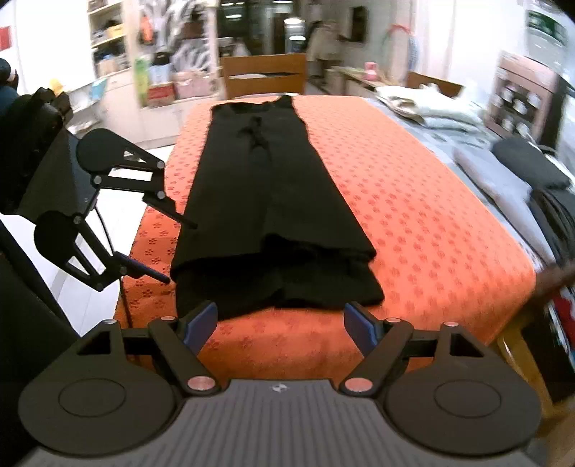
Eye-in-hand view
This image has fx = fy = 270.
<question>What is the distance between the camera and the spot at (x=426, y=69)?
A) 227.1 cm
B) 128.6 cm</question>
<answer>A</answer>
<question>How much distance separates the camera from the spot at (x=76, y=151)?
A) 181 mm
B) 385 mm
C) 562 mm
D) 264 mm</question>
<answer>A</answer>
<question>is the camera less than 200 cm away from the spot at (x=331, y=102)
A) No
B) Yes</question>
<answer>B</answer>
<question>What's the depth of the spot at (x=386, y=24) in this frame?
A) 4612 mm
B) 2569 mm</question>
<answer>B</answer>
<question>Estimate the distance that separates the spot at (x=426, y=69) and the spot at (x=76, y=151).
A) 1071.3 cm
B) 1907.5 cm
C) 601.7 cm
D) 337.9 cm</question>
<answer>D</answer>
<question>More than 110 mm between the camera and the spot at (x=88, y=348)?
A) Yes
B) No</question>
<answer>B</answer>
